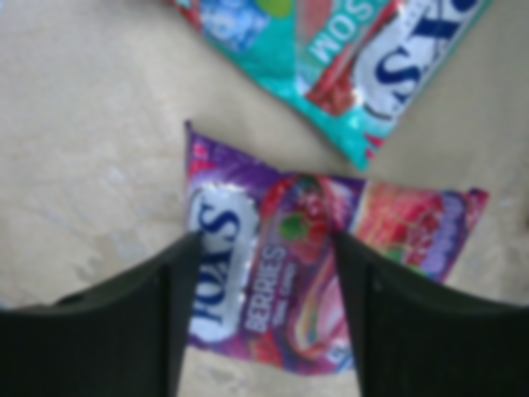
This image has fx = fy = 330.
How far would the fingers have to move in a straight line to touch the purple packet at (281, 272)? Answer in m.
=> 0.020 m
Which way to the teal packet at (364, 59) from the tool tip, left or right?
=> right
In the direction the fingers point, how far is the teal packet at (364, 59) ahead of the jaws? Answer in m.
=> 0.038 m
